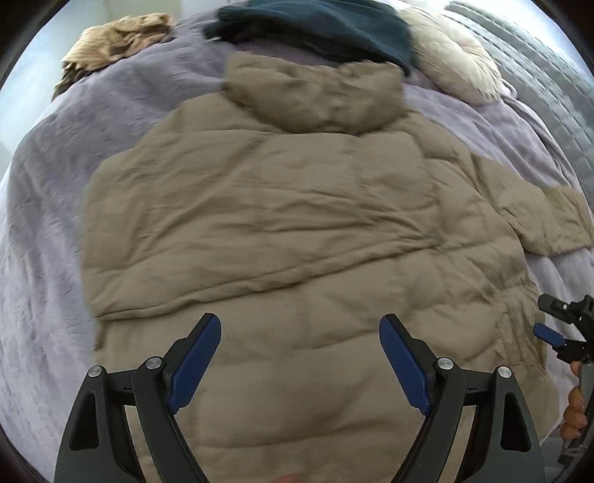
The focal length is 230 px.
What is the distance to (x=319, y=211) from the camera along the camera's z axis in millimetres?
185

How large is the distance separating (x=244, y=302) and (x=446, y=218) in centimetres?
21.8

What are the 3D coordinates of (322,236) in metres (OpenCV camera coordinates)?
(0.019, -0.014, 0.181)

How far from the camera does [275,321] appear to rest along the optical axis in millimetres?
166

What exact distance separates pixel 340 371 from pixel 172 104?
33.8cm

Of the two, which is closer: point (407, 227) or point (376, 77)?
point (407, 227)

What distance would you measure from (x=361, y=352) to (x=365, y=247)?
86 millimetres

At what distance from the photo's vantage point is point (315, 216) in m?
0.183

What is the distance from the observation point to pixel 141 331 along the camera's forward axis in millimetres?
151

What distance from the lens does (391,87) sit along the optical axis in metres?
0.232

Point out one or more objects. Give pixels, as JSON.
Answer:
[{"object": "lavender blanket-covered bed", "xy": [48, 260]}, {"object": "white pillow", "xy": [452, 60]}, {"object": "dark teal garment", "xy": [319, 26]}]

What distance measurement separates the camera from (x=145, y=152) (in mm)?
166

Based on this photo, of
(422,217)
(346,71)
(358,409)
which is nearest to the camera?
(358,409)

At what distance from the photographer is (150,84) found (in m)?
0.199

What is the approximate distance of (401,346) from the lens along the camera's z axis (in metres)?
0.082

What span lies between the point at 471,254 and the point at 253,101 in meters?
0.306

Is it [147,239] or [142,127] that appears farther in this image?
[142,127]

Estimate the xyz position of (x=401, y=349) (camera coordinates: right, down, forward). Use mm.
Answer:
(42, 39, 81)
